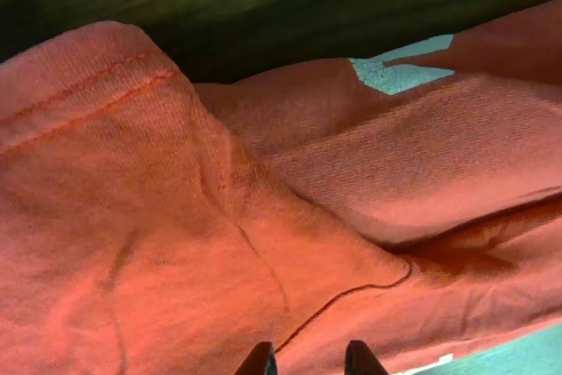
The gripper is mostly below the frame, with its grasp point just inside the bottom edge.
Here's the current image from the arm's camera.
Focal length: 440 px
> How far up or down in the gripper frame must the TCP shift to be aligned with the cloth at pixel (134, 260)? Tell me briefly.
Looks like 0.6 cm up.
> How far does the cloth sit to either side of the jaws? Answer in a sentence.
It's 5.0 cm left.
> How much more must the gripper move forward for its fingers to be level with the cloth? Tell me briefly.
Estimated 3.2 cm.
